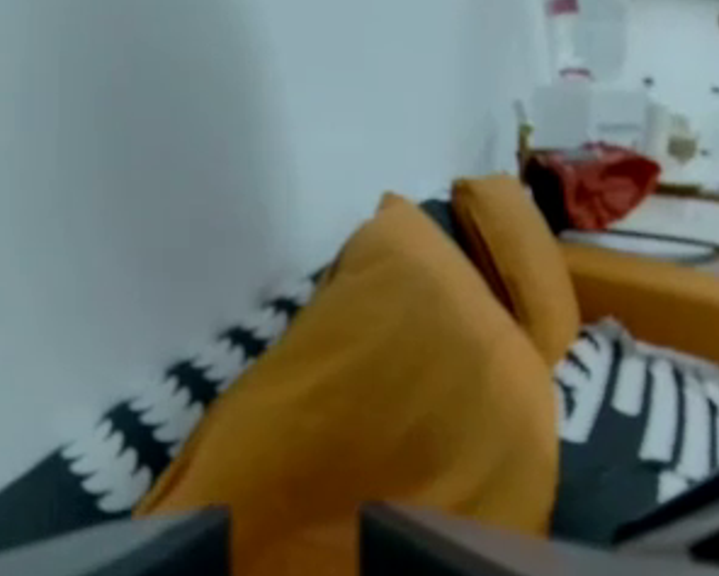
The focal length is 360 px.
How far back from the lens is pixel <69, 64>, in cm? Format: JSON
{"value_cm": 19.3}
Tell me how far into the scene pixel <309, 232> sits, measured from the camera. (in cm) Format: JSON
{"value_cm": 42.6}
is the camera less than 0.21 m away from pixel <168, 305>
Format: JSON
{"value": false}
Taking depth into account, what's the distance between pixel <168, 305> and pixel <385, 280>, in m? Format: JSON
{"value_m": 0.188}
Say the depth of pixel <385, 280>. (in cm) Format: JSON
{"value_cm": 31.3}
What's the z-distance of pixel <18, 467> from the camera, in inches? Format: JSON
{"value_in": 7.3}
